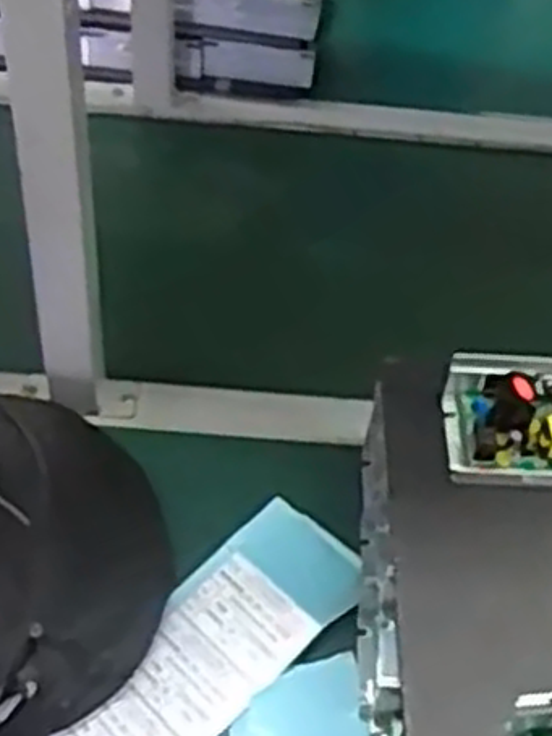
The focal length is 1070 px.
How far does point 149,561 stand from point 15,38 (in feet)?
1.282

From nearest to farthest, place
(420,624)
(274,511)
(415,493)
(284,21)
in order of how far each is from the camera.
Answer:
1. (420,624)
2. (415,493)
3. (274,511)
4. (284,21)

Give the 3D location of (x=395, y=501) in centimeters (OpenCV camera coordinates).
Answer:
(8.2, 9.1, 73.5)

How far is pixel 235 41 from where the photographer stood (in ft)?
4.019

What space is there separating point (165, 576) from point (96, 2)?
0.720 meters

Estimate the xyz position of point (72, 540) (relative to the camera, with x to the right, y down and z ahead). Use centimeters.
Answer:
(-14.9, 12.5, 80.3)

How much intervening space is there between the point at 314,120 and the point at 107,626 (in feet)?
2.229

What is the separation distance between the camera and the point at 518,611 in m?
0.658

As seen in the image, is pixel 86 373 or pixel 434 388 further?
pixel 86 373

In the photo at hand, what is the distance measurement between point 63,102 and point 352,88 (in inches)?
31.35

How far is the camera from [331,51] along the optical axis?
139.6cm

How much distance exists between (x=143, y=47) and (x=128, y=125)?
0.316 ft

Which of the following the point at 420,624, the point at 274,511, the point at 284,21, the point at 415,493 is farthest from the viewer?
the point at 284,21

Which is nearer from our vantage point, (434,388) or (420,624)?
(420,624)

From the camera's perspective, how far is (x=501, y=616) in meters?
0.658

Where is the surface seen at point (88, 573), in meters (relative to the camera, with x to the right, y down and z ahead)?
(-0.134, 0.146, 0.787)

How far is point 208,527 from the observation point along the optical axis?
0.846 meters

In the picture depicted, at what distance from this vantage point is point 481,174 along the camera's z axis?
1230 millimetres

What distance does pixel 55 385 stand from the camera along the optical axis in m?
0.919

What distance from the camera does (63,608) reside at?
2.500ft

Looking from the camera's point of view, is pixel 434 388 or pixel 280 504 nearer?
pixel 434 388

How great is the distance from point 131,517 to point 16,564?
0.095 m

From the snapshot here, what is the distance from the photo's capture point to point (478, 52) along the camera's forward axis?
59.93 inches
